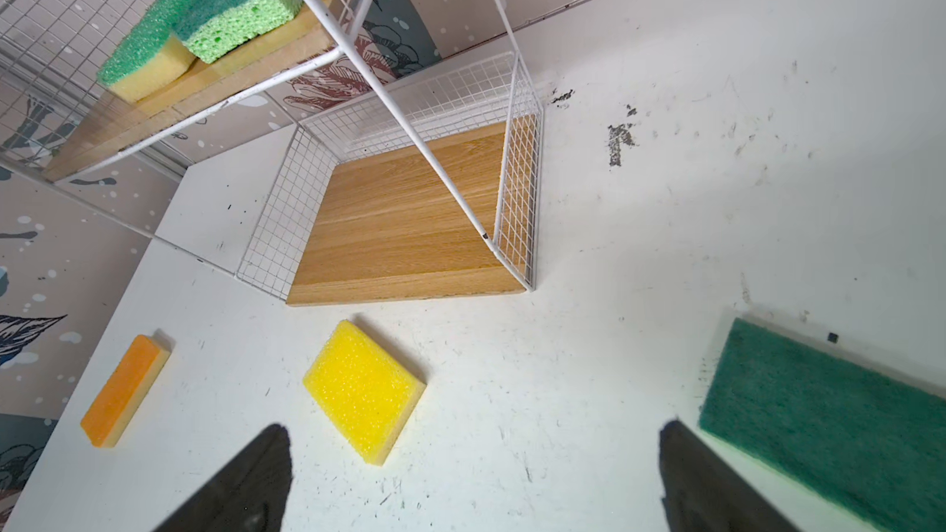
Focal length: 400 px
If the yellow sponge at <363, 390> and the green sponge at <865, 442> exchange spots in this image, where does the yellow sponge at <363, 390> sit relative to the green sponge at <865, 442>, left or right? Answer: Right.
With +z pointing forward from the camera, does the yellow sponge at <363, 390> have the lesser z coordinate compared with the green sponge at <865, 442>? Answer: No.
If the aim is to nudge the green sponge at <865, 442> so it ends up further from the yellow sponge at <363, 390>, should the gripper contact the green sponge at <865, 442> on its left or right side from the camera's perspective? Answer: Left.
